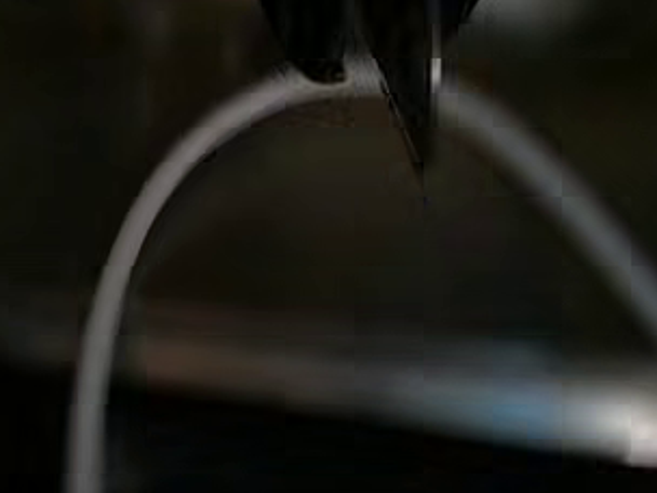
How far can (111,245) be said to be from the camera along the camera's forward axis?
13.79 inches

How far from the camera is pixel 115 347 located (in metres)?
0.34

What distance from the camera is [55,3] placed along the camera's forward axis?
1.390 feet

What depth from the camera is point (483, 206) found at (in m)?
0.36

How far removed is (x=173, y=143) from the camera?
0.38 metres

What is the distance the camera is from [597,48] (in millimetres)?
380

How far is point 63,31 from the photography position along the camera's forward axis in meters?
0.41

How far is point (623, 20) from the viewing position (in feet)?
1.26

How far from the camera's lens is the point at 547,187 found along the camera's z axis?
349 mm
